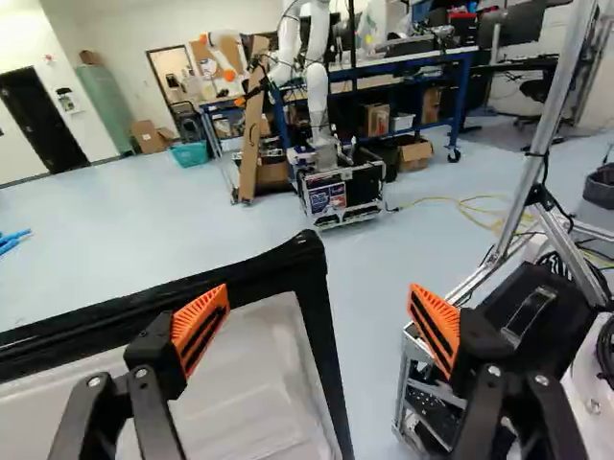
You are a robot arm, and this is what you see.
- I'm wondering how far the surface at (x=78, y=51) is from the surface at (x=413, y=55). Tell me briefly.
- roughly 6.43 m
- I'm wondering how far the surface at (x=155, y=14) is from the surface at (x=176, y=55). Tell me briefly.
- roughly 0.72 m
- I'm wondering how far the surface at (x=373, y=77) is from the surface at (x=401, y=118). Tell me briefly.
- roughly 0.47 m
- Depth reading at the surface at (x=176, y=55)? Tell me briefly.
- I'd say 4.81 m.
